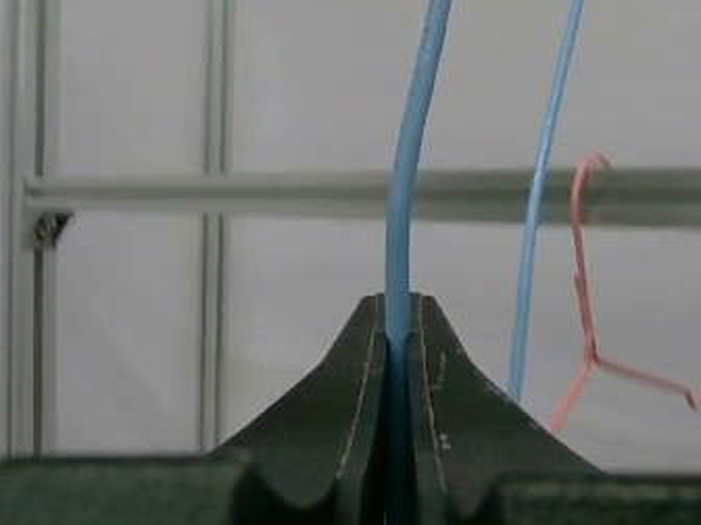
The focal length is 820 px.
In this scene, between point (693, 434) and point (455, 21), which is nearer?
point (693, 434)

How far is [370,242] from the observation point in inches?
36.02

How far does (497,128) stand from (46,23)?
18.14 inches

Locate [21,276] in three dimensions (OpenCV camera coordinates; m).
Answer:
(-0.317, 0.012, 0.809)

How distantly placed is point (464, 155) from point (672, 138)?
0.221m

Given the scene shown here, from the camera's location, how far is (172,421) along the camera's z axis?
3.541 feet

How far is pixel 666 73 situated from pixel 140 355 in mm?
700

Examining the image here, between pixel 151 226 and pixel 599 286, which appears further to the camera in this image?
pixel 151 226

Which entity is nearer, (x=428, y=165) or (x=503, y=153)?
(x=503, y=153)

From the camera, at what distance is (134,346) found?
103.3 centimetres

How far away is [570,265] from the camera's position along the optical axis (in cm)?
75.5

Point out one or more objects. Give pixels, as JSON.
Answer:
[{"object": "blue hanger", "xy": [434, 26]}]

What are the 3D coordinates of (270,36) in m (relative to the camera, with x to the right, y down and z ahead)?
(-0.101, -0.289, 1.035)

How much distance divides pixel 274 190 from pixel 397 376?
1.529 feet

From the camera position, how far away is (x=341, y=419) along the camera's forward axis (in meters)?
0.091

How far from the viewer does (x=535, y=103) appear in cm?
78.6

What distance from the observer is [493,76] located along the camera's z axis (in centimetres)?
81.6

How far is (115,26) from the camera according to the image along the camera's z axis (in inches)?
37.97
